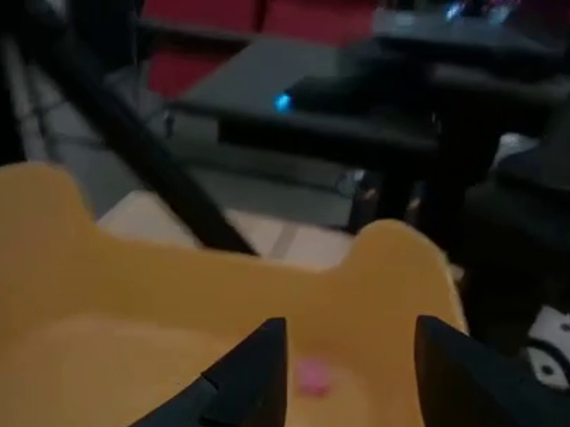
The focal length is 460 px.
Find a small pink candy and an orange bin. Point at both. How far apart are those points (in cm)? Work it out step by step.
Small pink candy: at (313, 372), depth ≈ 31.4 cm
Orange bin: at (74, 316), depth ≈ 32.0 cm
Gap in the image plane ≈ 17.2 cm
Depth gap = 32.0 - 31.4 = 0.6 cm
Distance = √(gap in the image plane² + depth gap²) = √(17.2² + 0.6²) = 17.2 cm
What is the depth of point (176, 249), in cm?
30.2
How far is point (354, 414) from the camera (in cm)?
29.5
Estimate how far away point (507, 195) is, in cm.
26.9
